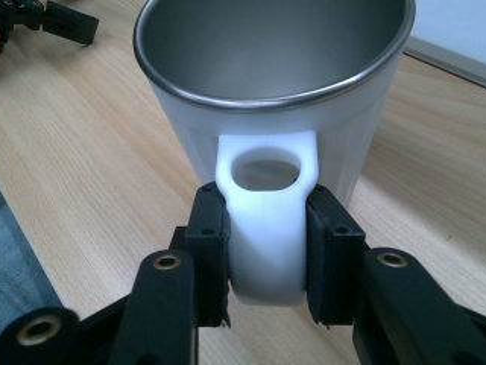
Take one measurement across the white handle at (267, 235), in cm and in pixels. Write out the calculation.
Actual size: about 4.3 cm
Edge pixels: (267, 136), (267, 304)
Apparent size = 304 - 136 = 168 px
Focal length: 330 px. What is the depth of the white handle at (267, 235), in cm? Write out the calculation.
Distance = focal length * actual size / apparent size = 330 * 4.3 / 168 = 8.4 cm
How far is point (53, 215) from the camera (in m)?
0.200
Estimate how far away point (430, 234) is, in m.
0.158
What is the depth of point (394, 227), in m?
0.162
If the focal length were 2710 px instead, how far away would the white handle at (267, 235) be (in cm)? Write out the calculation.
Distance = focal length * actual size / apparent size = 2710 * 4.3 / 168 = 69.4 cm
